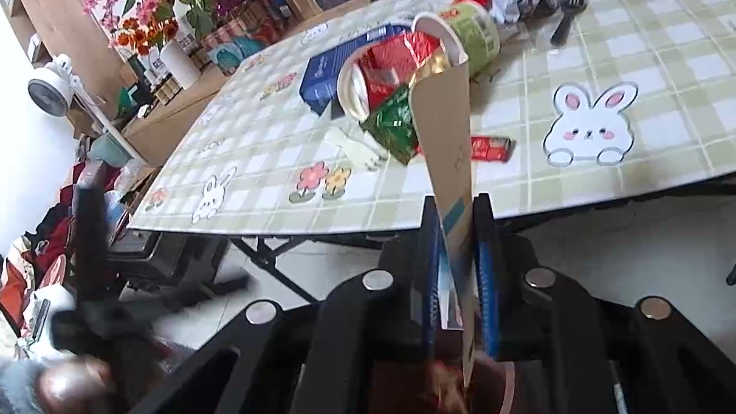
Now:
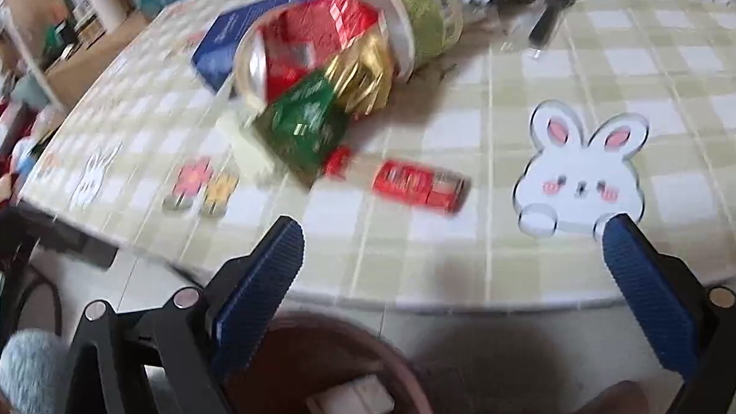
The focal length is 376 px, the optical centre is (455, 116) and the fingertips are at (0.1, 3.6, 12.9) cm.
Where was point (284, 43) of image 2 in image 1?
[374, 70]
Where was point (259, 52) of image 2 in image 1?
[358, 78]
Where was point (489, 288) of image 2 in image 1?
[530, 202]
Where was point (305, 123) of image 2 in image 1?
[400, 119]
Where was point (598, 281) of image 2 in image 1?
[601, 189]
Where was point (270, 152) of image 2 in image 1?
[376, 144]
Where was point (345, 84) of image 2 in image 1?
[423, 91]
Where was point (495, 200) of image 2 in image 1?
[531, 150]
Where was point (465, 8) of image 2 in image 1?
[500, 28]
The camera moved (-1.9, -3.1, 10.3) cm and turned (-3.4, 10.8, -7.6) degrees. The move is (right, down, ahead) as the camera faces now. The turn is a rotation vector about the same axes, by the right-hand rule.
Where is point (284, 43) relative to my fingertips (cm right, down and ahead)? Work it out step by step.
In image 1: (374, 70)
Lens distortion: too large to triangulate
Depth ≈ 23.8 cm
Right of the camera ≈ -11.9 cm
Down from the camera ≈ -5.1 cm
From the fingertips = (right, down, depth) - fingertips = (-11.9, -5.1, 23.8) - (0.1, 3.6, 12.9) = (-12.0, -8.7, 10.9) cm
Between the fingers? no
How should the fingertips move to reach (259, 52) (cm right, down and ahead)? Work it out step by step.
In image 1: (358, 78)
Lens distortion: too large to triangulate
Depth ≈ 21.6 cm
Right of the camera ≈ -12.6 cm
Down from the camera ≈ -4.1 cm
From the fingertips = (right, down, depth) - fingertips = (-12.6, -4.1, 21.6) - (0.1, 3.6, 12.9) = (-12.7, -7.7, 8.7) cm
Between the fingers? no
